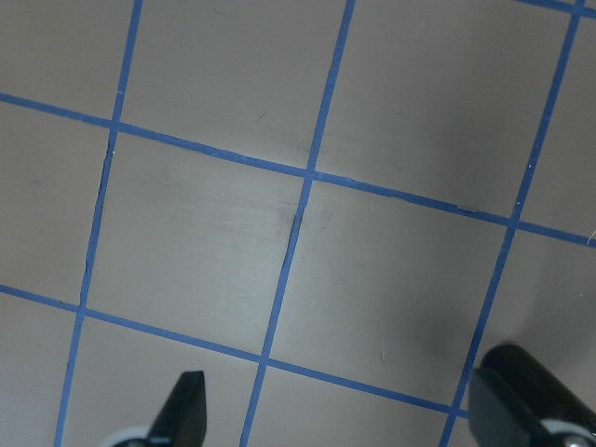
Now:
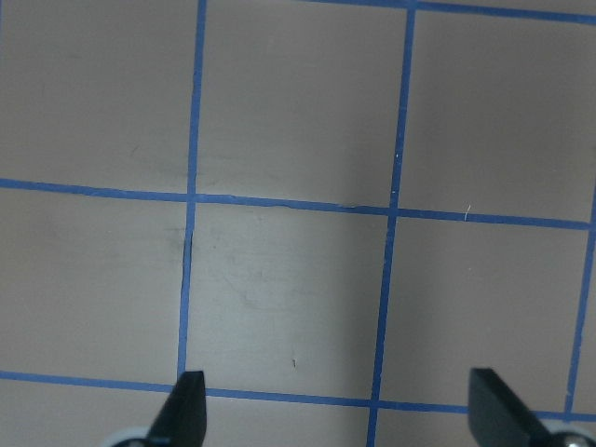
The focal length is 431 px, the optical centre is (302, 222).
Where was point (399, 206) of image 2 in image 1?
[520, 218]
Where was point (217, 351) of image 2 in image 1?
[306, 330]
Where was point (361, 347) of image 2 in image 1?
[452, 353]
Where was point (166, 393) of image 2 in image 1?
[249, 361]
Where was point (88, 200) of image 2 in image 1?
[207, 160]
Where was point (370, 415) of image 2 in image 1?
[447, 421]
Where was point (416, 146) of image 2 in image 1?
[552, 160]
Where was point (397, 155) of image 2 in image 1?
[529, 166]
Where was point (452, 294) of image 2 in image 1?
[557, 317]
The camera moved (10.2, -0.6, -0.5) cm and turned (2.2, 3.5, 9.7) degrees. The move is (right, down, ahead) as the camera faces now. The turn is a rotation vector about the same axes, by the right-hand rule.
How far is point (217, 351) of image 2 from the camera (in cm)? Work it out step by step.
Same point in image 1: (306, 330)
Lens distortion: small
With the camera's turn undone = (306, 330) rotated by (-2.2, -3.5, -9.7) degrees = (299, 348)
Disparity in x = 299 - 217 = 82 px
Pixels from centre = 299 - 302 = -3 px
Depth = (focal length * move right - pixels from centre * move ahead) / disparity = (431 * 10.2 - (-3) * (-0.5)) / 82 = (4396.2 - 1.5) / 82 = 4394.7 / 82 = 53.6 cm
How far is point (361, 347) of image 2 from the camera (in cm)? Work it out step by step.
Same point in image 1: (452, 353)
Lens distortion: small
With the camera's turn undone = (452, 353) rotated by (-2.2, -3.5, -9.7) degrees = (446, 343)
Disparity in x = 446 - 361 = 85 px
Pixels from centre = 446 - 302 = 144 px
Depth = (focal length * move right - pixels from centre * move ahead) / disparity = (431 * 10.2 - 144 * (-0.5)) / 85 = (4396.2 - (-72)) / 85 = 4468.2 / 85 = 52.6 cm
